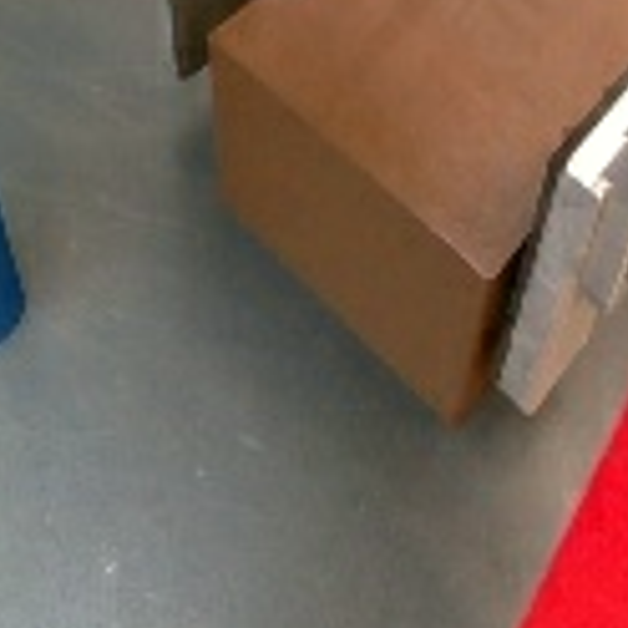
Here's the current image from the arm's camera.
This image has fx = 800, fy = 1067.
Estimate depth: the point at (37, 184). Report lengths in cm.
16.1 centimeters
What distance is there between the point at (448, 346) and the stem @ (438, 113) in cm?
2.9 centimeters
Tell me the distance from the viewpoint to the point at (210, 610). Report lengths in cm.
11.9 centimeters
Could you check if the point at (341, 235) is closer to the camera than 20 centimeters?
Yes
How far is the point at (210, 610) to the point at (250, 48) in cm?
7.0 centimeters
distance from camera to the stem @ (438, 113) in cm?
13.1 centimeters
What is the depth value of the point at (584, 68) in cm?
13.9 centimeters
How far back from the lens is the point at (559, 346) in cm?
12.5 centimeters
